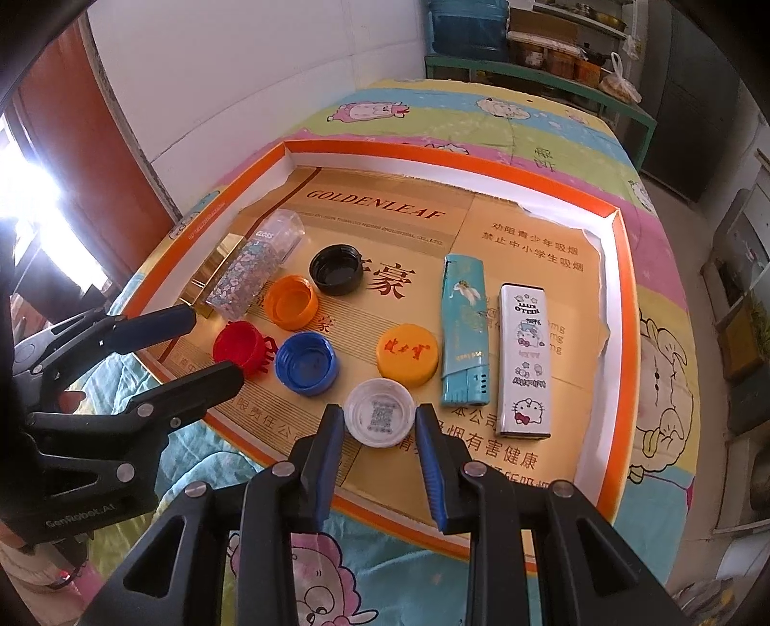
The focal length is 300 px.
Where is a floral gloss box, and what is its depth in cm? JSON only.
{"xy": [250, 271], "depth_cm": 16.4}
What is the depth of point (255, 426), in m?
0.138
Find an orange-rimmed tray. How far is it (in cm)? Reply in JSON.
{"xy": [621, 288], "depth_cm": 13.2}
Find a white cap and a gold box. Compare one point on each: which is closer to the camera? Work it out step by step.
White cap: at (379, 418), depth: about 12.7 cm
Gold box: at (211, 284), depth: about 16.8 cm
Comparison: 12.7 < 16.8
Answer: white cap
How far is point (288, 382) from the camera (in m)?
0.138
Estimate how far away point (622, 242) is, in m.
0.139
